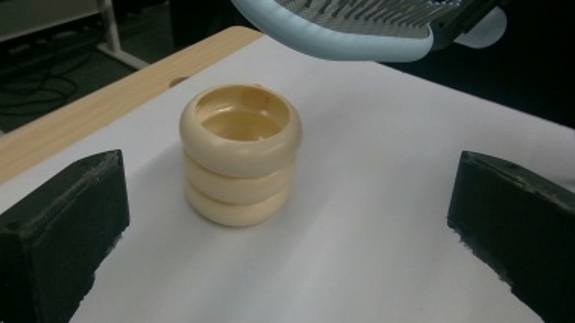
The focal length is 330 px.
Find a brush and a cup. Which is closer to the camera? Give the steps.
Brush: pixel (347, 5), depth ≈ 12.2 cm
Cup: pixel (241, 154), depth ≈ 24.3 cm
Comparison: 12.2 < 24.3
Closer to the camera: brush
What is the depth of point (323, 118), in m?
0.441
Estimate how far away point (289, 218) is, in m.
0.316
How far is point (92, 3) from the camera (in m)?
1.591
